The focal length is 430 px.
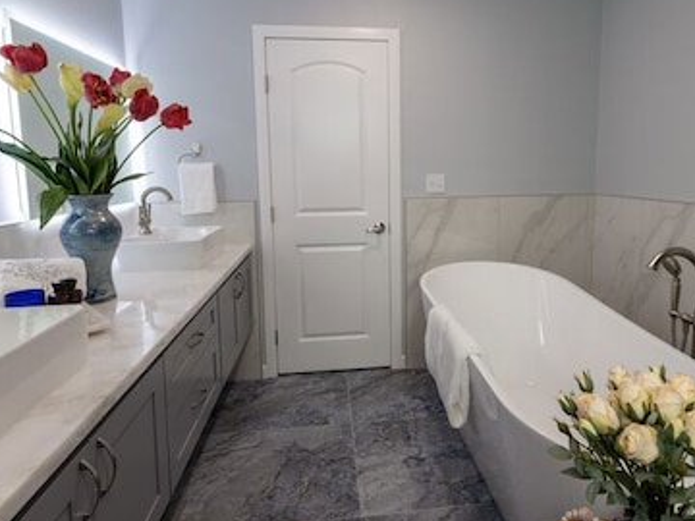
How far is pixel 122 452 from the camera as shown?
102 cm

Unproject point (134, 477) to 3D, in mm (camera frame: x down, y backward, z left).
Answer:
(537, -1103, 549)

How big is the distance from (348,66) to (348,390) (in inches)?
74.1

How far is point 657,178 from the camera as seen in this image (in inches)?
93.7

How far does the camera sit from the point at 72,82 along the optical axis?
119 centimetres

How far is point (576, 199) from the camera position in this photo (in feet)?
9.34

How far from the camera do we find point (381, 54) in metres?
2.42

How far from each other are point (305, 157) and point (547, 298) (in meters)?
1.56

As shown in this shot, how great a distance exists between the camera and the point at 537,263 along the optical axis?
2.90m

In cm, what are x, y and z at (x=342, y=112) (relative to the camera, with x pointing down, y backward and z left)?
(-89, -246, 5)

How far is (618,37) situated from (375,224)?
177 centimetres

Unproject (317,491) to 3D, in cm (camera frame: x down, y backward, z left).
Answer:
(90, -182, 14)

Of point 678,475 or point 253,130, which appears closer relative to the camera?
point 678,475

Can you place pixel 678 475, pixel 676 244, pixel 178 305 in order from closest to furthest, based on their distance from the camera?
pixel 678 475
pixel 178 305
pixel 676 244

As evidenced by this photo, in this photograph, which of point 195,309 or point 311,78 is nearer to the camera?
point 195,309

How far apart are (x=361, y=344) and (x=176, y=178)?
1.52 metres

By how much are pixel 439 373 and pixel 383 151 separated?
132 cm

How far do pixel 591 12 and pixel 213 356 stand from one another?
9.54ft

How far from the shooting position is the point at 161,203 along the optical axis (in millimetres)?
2420

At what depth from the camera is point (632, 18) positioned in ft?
7.94

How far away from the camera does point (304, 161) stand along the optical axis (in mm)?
2496

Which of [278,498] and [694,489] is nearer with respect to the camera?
[694,489]

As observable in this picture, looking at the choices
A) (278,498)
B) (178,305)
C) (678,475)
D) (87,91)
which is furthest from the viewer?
(278,498)
